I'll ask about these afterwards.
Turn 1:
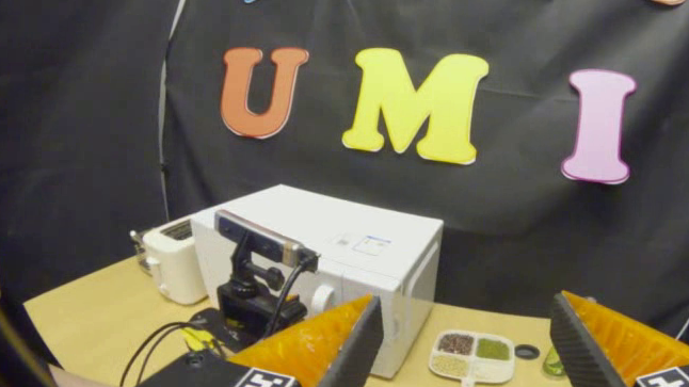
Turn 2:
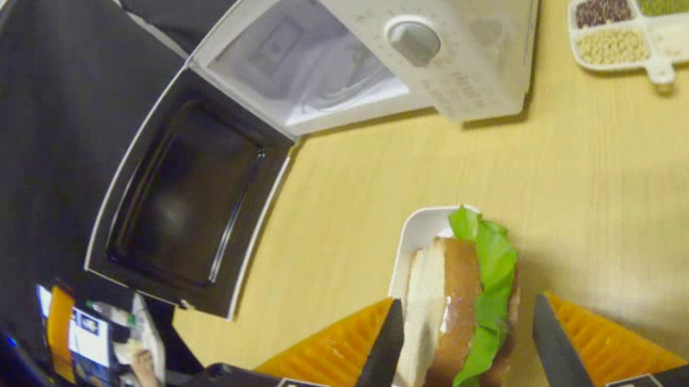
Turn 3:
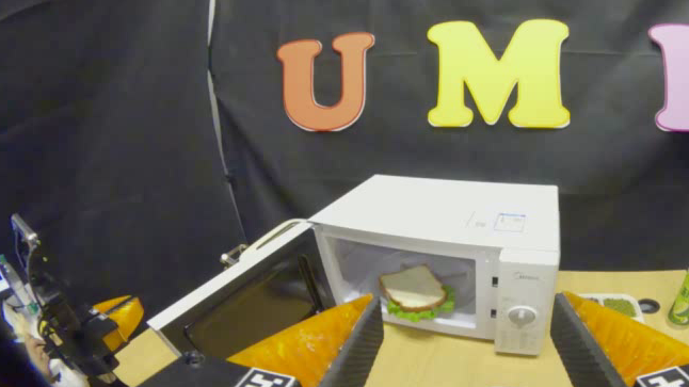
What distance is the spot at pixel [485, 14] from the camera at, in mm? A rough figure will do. approximately 687 millimetres
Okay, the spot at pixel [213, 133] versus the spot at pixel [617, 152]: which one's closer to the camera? the spot at pixel [617, 152]
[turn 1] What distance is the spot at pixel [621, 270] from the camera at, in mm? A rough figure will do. approximately 633 millimetres
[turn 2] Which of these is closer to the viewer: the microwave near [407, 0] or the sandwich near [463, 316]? the sandwich
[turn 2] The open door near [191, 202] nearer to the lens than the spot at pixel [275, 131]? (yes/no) yes
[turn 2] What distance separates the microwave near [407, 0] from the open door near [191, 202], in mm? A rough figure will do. approximately 405 millimetres
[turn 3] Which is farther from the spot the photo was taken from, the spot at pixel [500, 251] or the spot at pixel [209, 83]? the spot at pixel [209, 83]
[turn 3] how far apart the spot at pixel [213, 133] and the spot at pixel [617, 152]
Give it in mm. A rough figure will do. approximately 1227 millimetres
